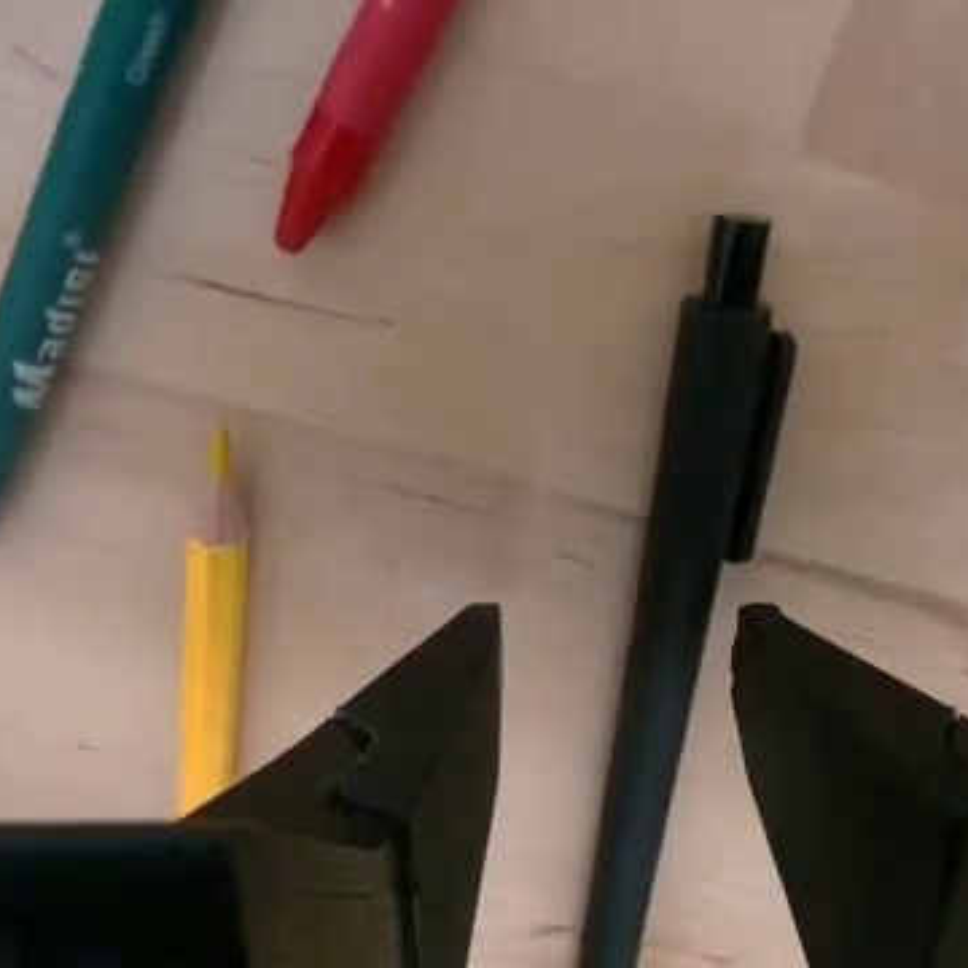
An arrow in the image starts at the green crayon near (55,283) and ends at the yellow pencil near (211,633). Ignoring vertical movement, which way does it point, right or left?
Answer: right
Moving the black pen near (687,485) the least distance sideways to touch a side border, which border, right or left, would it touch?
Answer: right
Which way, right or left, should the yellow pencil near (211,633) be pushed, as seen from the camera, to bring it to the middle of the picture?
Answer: right
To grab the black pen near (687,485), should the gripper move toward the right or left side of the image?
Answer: right
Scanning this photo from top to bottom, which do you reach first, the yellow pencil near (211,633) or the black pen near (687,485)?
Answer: the black pen
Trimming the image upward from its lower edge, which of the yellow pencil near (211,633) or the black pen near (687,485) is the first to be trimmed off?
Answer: the yellow pencil
